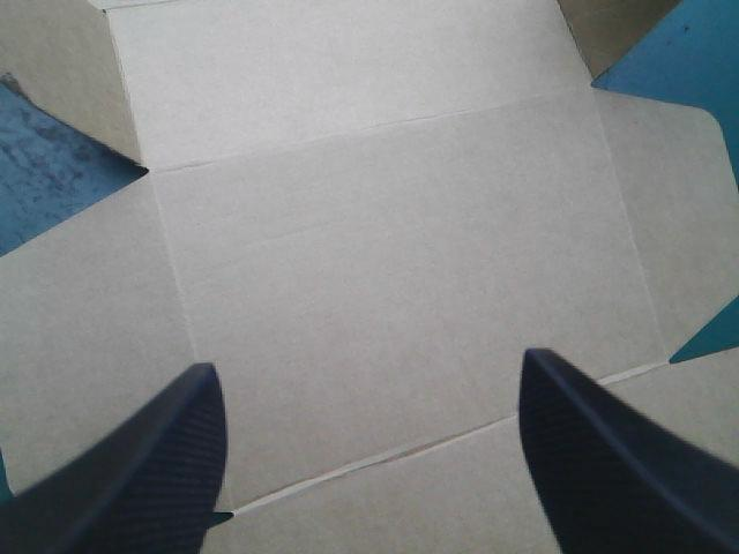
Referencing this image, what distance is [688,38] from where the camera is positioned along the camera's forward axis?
40.1cm

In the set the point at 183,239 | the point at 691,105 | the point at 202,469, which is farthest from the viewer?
the point at 691,105

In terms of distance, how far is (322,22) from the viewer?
347mm

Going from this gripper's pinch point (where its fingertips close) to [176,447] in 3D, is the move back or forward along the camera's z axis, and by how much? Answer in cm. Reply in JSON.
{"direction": "back", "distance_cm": 2.8}

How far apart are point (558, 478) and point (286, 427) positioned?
22.9 centimetres

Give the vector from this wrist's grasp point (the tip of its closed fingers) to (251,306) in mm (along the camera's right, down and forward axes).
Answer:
(-64, 0, 193)

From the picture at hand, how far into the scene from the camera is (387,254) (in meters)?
0.334

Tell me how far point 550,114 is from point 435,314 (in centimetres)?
15.2

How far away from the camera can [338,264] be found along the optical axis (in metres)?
0.327

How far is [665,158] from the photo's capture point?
38.4cm

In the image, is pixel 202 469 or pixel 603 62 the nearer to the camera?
pixel 202 469

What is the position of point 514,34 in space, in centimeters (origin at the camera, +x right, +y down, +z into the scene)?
(9.7, -14.0, 37.4)

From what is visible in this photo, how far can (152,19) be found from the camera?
0.325 meters

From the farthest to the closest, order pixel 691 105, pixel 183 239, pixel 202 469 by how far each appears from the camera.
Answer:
pixel 691 105 > pixel 183 239 > pixel 202 469

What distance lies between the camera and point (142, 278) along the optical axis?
0.304 meters

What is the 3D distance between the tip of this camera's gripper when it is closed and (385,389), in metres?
0.209

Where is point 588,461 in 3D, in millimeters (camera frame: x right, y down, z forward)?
(34, 33, 89)

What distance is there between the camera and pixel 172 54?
1.064ft

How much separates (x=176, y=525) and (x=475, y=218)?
28.2 centimetres

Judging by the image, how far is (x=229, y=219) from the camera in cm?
31.7

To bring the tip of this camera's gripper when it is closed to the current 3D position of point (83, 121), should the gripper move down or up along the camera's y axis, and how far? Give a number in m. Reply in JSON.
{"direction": "up", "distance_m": 0.089}

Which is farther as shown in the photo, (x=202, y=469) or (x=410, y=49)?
(x=410, y=49)

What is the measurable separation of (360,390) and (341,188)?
116 mm

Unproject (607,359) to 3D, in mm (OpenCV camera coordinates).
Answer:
(149, 68, 354)

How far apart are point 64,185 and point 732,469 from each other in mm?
313

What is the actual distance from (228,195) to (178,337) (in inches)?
3.21
